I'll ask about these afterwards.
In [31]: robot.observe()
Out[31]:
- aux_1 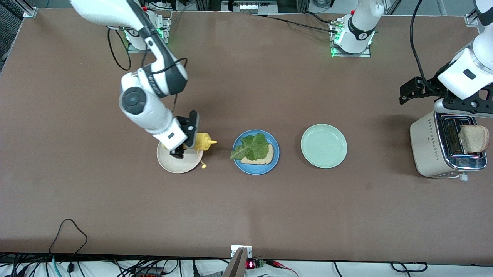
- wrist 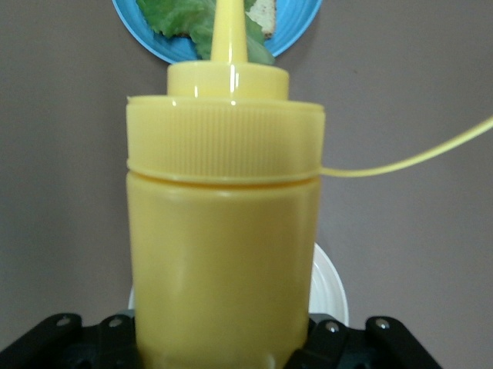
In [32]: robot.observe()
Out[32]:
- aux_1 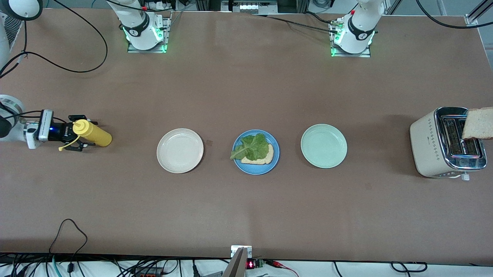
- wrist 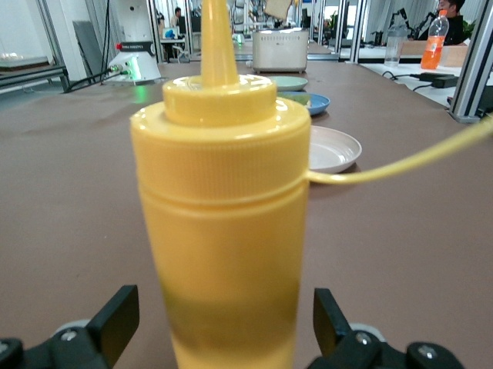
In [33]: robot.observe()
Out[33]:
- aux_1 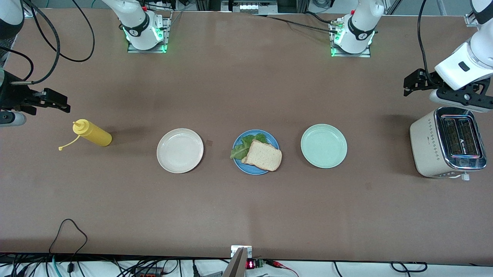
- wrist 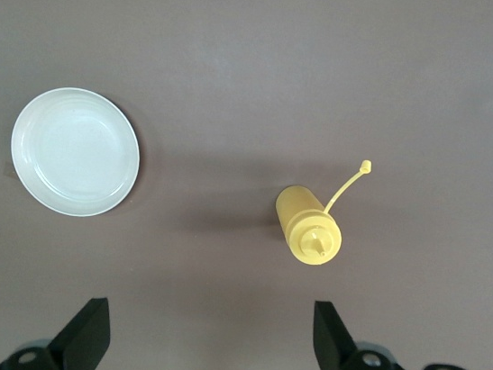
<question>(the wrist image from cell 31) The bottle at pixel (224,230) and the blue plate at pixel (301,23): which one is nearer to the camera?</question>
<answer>the bottle</answer>
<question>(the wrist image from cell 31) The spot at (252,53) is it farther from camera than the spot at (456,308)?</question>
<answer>no</answer>
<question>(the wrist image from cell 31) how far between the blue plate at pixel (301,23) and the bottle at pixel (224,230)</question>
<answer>259 mm</answer>
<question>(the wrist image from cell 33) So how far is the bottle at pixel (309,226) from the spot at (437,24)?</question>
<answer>367 mm</answer>
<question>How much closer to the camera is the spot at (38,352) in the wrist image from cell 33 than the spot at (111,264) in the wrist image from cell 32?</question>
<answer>162 mm</answer>
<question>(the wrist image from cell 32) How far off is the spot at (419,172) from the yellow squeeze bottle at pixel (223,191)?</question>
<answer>411 mm</answer>
